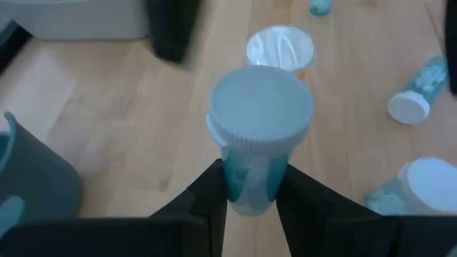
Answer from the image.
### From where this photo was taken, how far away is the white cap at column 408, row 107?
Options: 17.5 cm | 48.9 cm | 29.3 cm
17.5 cm

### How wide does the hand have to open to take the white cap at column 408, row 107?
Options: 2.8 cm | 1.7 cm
2.8 cm

